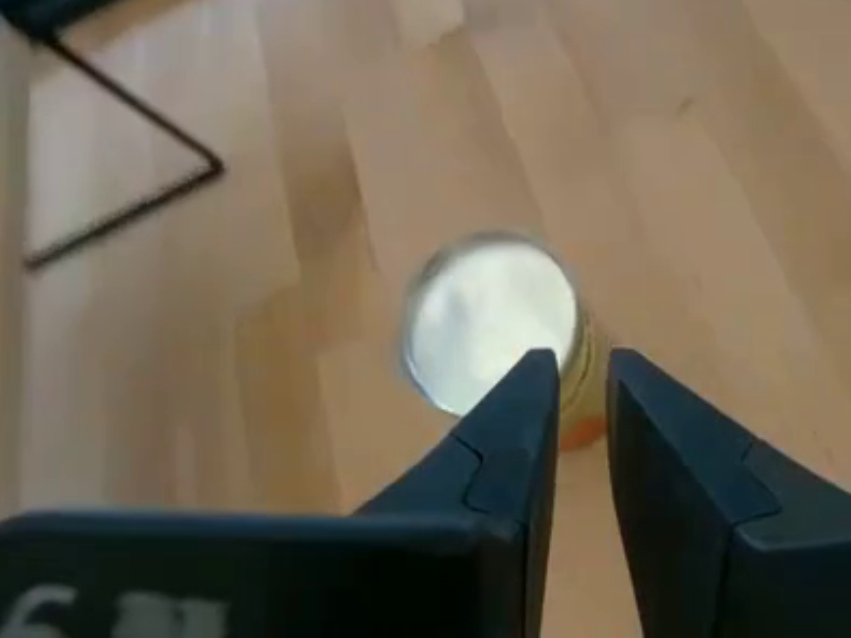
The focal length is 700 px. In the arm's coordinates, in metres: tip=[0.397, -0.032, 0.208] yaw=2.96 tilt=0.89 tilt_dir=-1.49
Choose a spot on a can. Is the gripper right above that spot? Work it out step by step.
Can: pixel (492, 307)
Spot straight below the gripper: (701, 535)
Gap right in the image: about -0.055 m
Gap up in the image: about 0.066 m
Image right, in the arm's axes = (cos(yaw), sin(yaw)) = (cos(2.96), sin(2.96)) = (-0.984, 0.181)
Image up, in the arm's axes = (-sin(yaw), cos(yaw)) = (-0.181, -0.984)
Move = gap right * image right + gap up * image up = -0.055 * (-0.984, 0.181) + 0.066 * (-0.181, -0.984) = (0.042, -0.075) m
Target = tip + move = (0.397, -0.032) + (0.042, -0.075) = (0.439, -0.107) m
Distance to move = sqrt(0.042^2 + (-0.075)^2) = 0.086 m
Lined up (within 0.02 m)? 0.086 >= 0.02, so no
